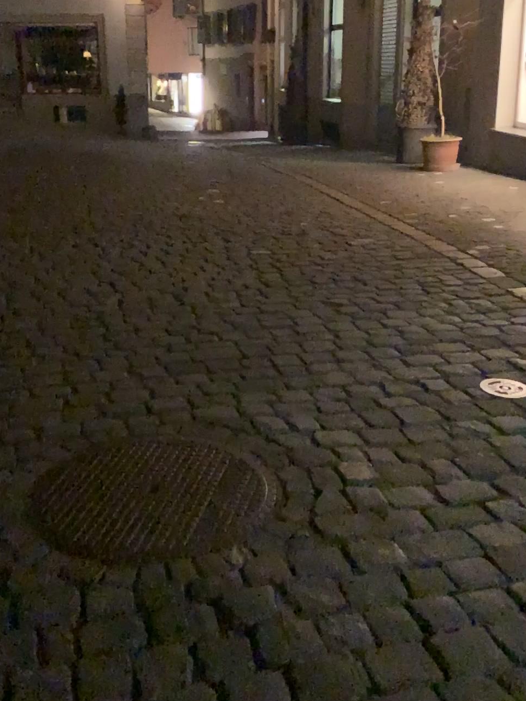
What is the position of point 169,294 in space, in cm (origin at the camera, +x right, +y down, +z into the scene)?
(-51, -30, 465)

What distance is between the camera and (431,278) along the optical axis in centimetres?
498

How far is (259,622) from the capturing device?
2.04 meters

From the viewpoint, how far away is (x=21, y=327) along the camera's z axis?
13.3 feet

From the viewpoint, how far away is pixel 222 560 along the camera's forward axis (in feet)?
7.41

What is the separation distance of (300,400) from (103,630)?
143cm

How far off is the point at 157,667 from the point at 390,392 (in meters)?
1.72

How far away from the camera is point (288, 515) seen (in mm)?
2478

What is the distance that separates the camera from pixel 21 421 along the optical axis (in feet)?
9.99

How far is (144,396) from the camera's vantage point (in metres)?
3.27

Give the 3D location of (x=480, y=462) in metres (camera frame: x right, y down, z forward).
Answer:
(0.70, 0.36, 2.86)

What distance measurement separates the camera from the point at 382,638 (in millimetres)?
2012

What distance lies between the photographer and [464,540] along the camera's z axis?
241cm

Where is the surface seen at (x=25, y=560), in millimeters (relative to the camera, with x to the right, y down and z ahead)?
(-610, 539, 2247)
